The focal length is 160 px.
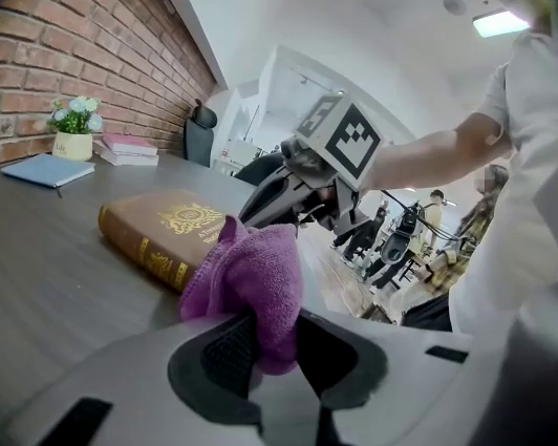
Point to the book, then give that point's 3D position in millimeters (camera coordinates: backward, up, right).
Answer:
[158, 233], at (-134, -10, -120)

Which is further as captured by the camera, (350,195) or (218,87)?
(218,87)

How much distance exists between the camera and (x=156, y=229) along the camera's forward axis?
0.137 m

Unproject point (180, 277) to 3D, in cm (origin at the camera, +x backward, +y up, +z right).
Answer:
(-12.3, -4.9, -8.8)

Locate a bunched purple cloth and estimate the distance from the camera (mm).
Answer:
(248, 273), 92 mm

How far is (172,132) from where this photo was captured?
0.891 m

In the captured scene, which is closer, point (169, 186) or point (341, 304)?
point (169, 186)

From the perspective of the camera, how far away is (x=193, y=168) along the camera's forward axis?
2.217 ft

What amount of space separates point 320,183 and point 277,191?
7.8 cm

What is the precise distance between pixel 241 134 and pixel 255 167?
5.431ft

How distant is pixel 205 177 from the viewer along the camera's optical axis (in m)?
0.598

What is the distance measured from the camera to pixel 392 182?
19.1 centimetres

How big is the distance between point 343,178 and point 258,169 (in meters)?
1.058

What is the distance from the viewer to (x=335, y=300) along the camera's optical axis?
1601 mm

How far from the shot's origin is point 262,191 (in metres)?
0.210

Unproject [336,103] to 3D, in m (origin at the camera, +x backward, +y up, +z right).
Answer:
(-0.120, 0.108, 0.052)

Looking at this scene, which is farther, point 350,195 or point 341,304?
point 341,304

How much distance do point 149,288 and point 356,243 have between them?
10.262 ft

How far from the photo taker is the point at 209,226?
0.190 metres
